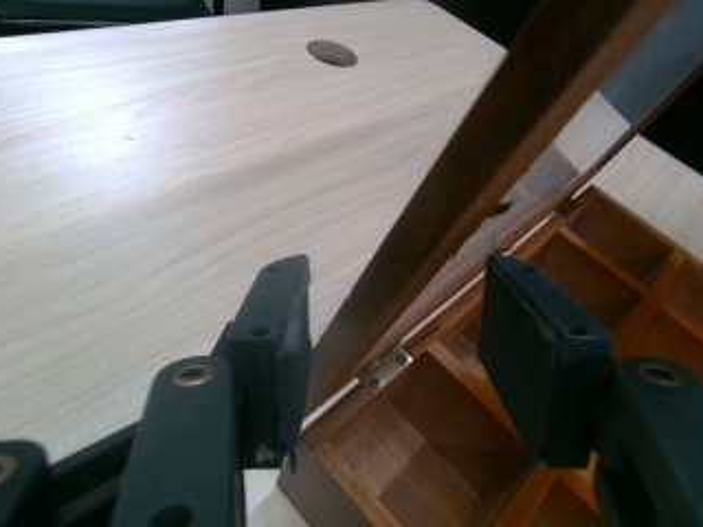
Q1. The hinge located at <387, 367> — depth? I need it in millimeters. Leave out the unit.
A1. 177

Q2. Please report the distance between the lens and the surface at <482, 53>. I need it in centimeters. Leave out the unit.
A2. 55.4

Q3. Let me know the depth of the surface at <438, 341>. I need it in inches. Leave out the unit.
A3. 7.6

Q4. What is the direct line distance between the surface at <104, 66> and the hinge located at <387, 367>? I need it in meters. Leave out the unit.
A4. 0.306

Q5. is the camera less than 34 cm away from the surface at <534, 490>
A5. Yes

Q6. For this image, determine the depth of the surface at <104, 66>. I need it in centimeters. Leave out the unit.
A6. 33.6

